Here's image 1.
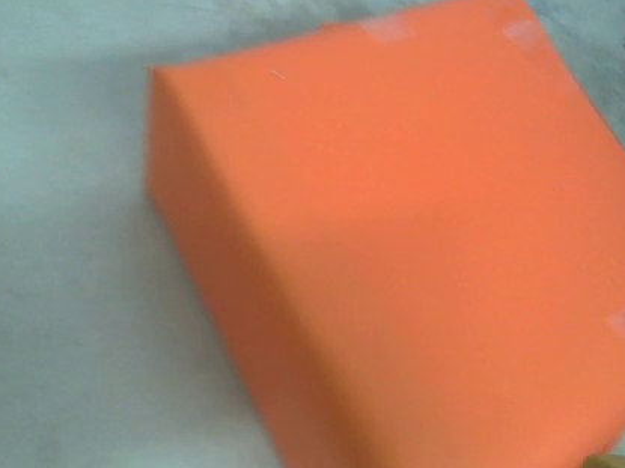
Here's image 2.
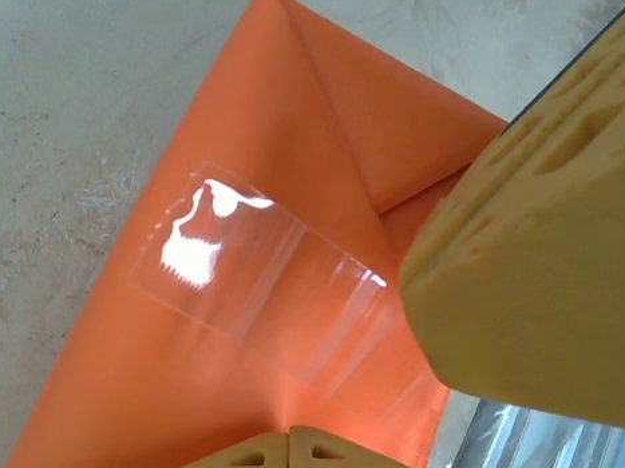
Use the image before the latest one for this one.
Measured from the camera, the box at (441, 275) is 17 cm away.
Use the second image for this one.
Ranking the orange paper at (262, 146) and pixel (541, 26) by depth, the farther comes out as pixel (541, 26).
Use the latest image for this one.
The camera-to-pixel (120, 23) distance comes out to 25 cm.
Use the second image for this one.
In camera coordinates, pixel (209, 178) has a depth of 9 cm.
